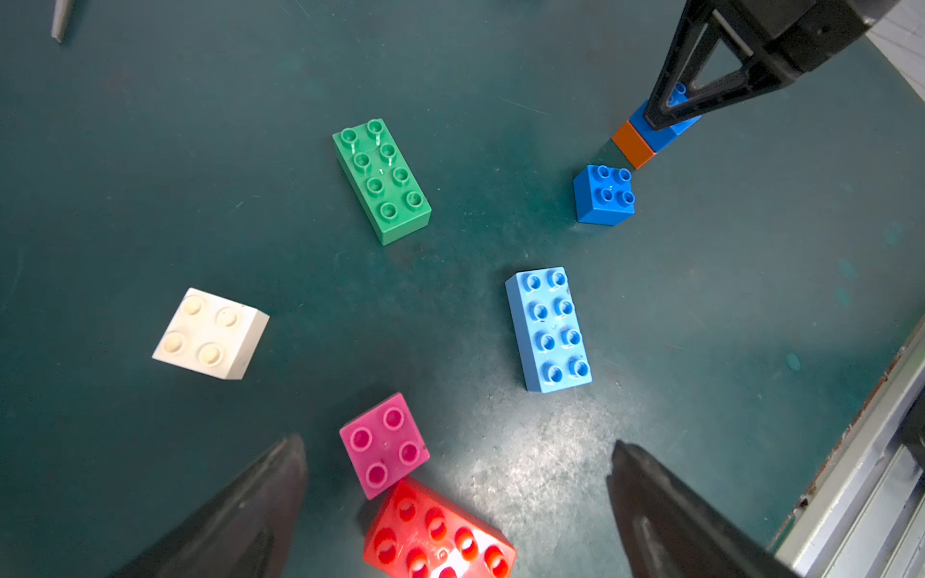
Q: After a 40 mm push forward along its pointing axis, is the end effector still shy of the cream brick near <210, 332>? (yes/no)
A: Yes.
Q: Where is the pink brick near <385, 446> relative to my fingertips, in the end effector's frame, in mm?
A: 34 mm to the left, then 41 mm down, then 37 mm forward.
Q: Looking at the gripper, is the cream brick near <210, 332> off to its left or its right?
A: Left.
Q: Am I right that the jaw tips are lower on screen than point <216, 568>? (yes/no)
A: No.
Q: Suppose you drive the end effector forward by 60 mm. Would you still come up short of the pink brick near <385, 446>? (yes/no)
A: No.
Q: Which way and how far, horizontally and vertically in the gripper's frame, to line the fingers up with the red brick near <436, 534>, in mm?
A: 10 mm to the left, then 68 mm down.
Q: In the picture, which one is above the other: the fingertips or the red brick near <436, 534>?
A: The fingertips.
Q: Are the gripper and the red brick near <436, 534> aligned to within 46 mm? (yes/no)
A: No.
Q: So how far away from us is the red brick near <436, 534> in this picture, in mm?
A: 141 mm.
